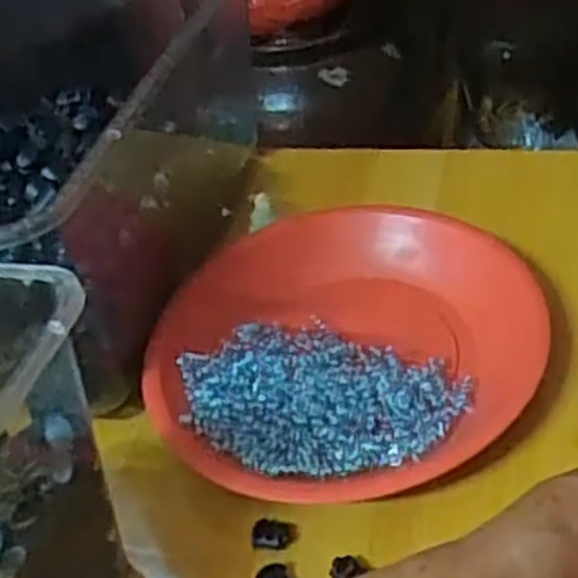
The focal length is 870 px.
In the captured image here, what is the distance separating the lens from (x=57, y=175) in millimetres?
462

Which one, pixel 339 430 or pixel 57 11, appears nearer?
pixel 339 430

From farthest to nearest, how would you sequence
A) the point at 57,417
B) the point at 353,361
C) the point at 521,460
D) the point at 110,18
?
the point at 110,18, the point at 353,361, the point at 521,460, the point at 57,417

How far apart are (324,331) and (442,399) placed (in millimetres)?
79

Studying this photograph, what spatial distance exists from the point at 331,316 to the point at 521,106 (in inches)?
40.61

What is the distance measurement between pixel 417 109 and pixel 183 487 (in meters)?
1.02

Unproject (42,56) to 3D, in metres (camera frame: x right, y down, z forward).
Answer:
(-0.182, -0.174, 0.669)

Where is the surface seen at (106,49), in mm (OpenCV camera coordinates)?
(-135, -180, 664)

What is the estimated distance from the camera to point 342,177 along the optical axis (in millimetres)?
576

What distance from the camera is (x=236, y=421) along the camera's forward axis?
1.363 feet

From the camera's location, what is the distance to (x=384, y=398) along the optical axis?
413mm

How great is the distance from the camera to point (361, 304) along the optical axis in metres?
0.48

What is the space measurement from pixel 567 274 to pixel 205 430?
21.8 cm

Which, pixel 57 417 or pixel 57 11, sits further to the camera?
pixel 57 11

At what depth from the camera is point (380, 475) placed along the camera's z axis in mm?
375

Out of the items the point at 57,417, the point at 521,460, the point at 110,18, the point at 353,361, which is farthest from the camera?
the point at 110,18

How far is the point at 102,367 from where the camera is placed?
1.442 feet

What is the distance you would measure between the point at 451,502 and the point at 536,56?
1.04 meters

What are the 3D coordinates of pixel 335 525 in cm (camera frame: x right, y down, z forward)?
(2.1, 10.1, 38.2)

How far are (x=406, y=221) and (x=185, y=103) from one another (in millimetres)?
758

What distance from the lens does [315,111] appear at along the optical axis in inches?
46.05

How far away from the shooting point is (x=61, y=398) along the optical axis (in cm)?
32.6

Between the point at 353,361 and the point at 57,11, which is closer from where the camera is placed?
the point at 353,361
